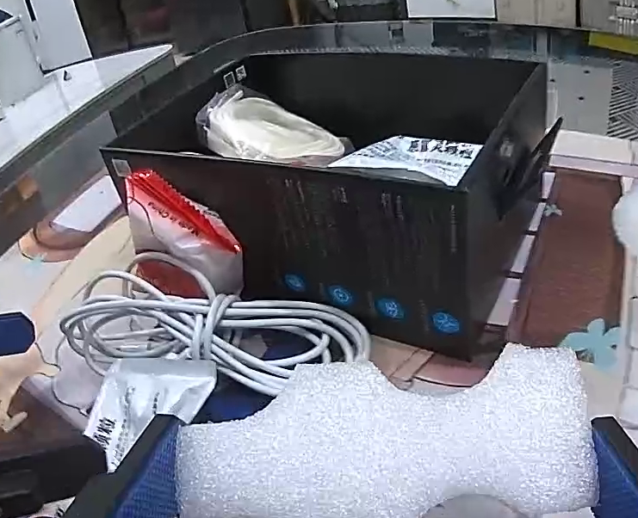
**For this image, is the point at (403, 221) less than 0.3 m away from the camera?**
yes

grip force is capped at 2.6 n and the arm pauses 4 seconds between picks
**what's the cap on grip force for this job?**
2.6 n

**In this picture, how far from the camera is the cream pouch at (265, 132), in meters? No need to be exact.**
0.25

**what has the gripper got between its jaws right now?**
a piece of white foam

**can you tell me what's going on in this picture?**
a gripper is holding a white foam piece in front of an open black box with packets inside, with a coiled cable and more packets lying beside it on a table.

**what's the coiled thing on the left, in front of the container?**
a bundled light grey cable

